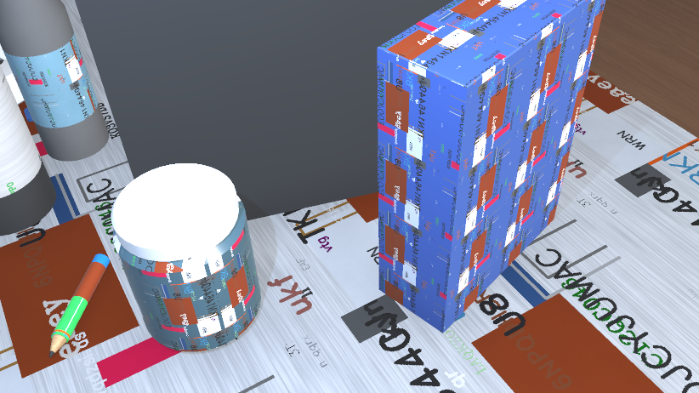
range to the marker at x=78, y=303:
521 millimetres
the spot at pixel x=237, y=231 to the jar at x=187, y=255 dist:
39 millimetres
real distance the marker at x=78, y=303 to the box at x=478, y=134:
326 millimetres
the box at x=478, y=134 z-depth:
392 millimetres
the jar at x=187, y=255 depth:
431 millimetres
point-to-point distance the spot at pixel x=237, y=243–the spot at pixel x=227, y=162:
112 millimetres
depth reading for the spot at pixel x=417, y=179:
425 millimetres
